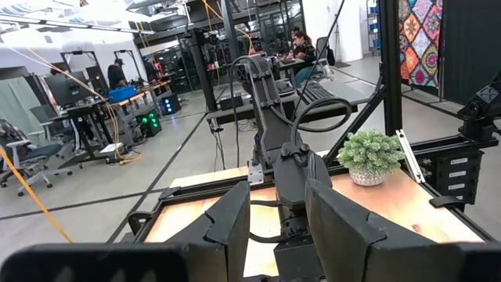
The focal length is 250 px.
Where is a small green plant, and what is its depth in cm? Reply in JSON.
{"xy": [371, 153], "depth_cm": 61.7}
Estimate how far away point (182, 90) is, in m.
5.582
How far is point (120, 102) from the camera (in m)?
4.369
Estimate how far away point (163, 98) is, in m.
5.574
